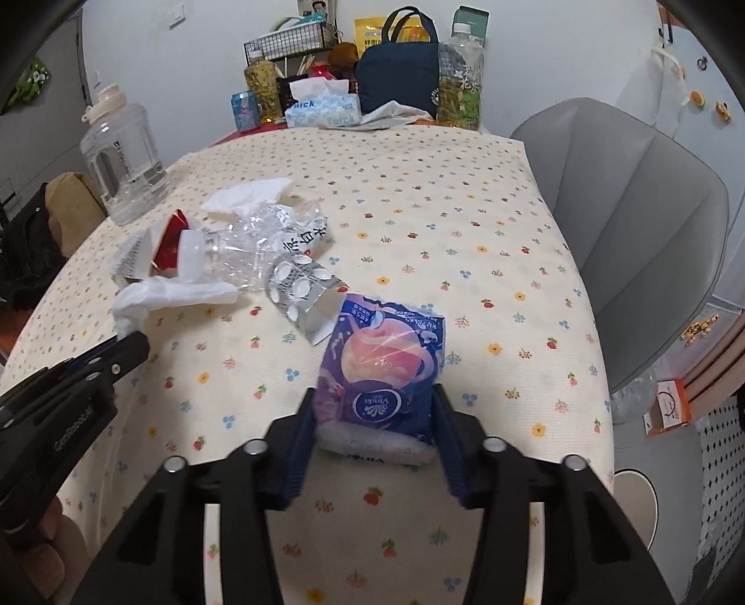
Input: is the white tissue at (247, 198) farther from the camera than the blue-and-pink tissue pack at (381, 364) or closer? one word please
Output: farther
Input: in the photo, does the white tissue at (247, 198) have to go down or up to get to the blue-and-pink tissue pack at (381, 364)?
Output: down
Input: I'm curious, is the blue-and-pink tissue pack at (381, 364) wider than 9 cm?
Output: no
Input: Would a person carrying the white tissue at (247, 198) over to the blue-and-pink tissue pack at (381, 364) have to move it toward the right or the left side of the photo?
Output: right
